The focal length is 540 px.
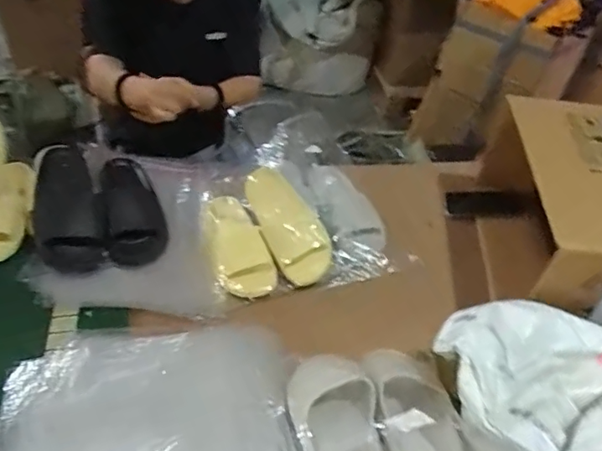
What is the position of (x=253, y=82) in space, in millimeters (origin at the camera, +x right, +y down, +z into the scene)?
(-107, -323, 1208)

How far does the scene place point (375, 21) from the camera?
2.413m

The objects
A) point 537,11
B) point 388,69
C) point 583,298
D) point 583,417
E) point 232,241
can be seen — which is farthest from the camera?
point 388,69

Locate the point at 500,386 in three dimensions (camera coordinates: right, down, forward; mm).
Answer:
(241, 195, 645)

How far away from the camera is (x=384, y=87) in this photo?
2.374 meters

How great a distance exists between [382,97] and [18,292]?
1931 millimetres

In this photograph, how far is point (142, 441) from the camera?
69.3cm

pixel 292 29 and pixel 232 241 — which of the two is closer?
pixel 232 241

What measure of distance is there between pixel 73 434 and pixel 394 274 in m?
0.564

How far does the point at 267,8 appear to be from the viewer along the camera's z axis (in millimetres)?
2252

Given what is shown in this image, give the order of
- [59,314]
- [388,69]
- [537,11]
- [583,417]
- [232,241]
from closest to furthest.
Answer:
[583,417], [59,314], [232,241], [537,11], [388,69]

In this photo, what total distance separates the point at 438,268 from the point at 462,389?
0.367 metres

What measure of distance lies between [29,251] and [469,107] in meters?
1.431

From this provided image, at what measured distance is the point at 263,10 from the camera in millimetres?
2226

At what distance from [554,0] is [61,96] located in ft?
5.968

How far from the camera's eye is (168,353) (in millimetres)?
784

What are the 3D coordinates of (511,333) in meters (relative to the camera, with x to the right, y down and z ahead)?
(0.281, 0.144, 0.716)

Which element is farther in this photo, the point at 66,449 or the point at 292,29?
the point at 292,29

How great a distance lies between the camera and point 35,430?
688 millimetres

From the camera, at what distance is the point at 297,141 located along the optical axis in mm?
1089

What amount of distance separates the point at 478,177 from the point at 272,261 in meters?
0.506

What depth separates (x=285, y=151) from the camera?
3.513 feet

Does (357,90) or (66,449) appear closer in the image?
(66,449)
